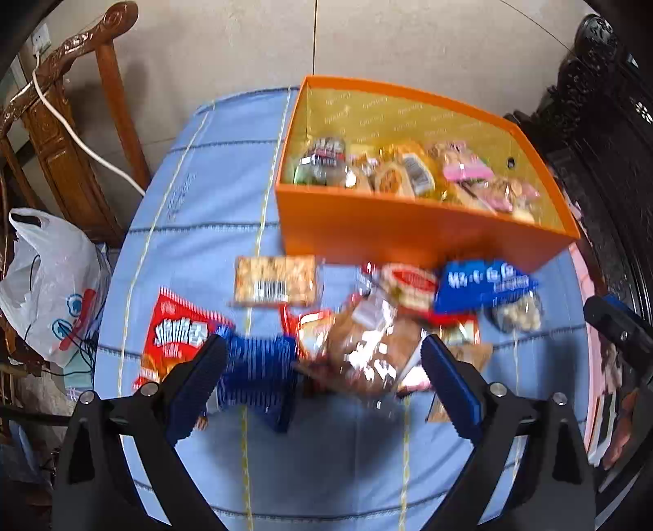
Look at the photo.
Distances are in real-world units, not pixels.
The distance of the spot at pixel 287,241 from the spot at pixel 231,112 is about thirty-four centimetres.
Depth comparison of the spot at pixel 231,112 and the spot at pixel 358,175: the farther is the spot at pixel 231,112.
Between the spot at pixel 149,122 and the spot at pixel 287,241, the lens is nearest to the spot at pixel 287,241.
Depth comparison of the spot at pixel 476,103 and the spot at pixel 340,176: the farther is the spot at pixel 476,103.
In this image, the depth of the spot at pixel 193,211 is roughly twenty-nine centimetres.
